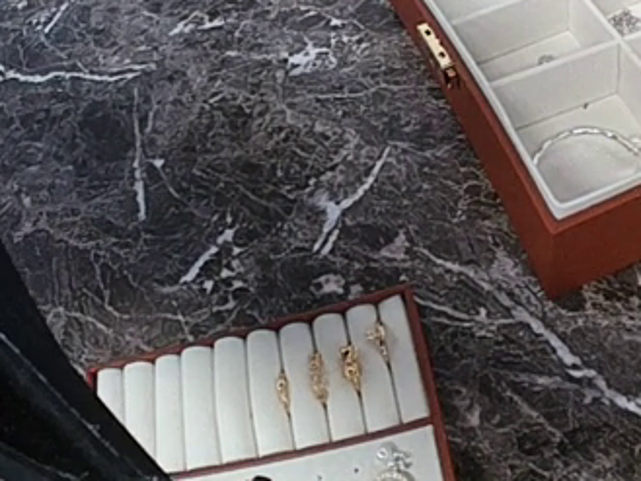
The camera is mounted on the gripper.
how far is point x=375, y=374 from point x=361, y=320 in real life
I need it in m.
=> 0.025 m
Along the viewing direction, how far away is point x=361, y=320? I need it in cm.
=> 28.0 cm
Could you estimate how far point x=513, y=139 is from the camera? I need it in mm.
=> 257 mm
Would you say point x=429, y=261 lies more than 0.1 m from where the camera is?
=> yes
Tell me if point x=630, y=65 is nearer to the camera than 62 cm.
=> yes
